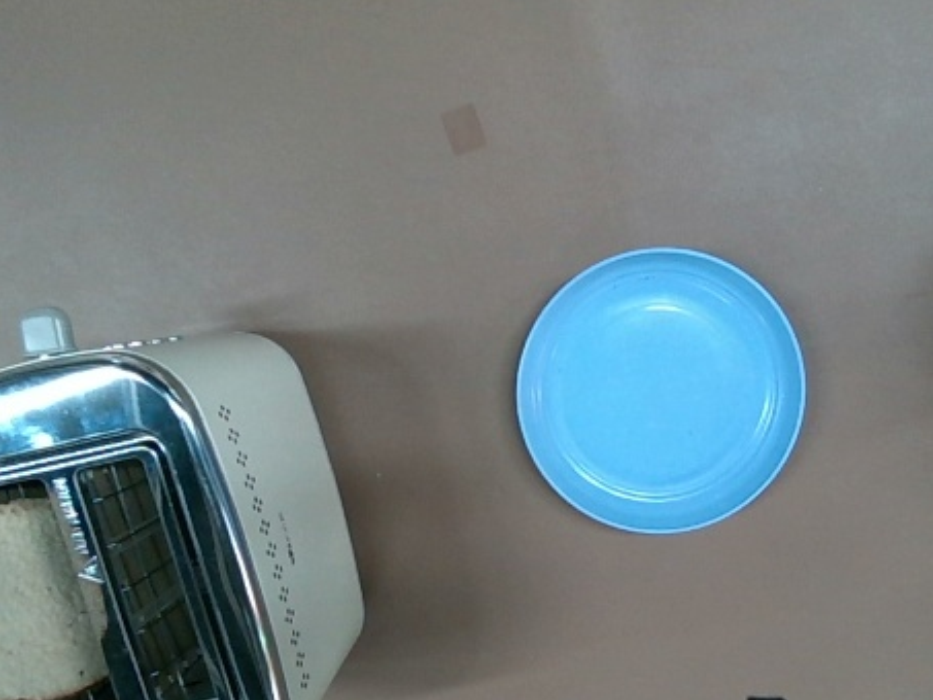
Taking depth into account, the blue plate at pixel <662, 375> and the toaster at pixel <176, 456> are 314 millimeters apart.
